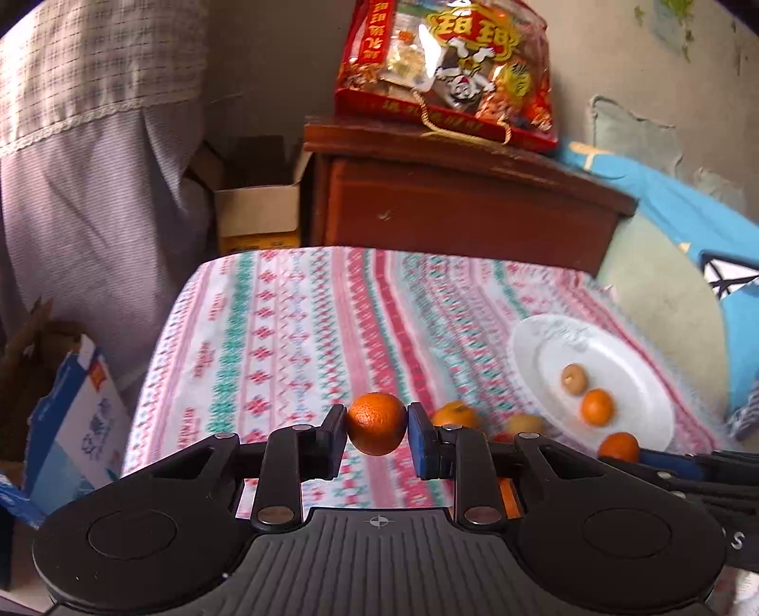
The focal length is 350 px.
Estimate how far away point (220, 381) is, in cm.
25.7
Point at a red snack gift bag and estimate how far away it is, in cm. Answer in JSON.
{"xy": [467, 67], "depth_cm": 46.0}
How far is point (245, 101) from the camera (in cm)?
60.7
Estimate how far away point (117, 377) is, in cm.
44.2
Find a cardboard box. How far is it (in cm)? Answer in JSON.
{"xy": [83, 401], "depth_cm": 32.3}
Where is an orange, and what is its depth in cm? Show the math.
Location: (375, 420)
Opposite edges: (376, 392), (376, 455)
Apparent span = 455 - 392 = 63 px
Actual span: about 2.7 cm
Depth = focal length * actual span / apparent span = 350 * 2.7 / 63 = 15.0 cm
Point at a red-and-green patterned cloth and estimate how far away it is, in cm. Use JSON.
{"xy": [270, 336], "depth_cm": 31.3}
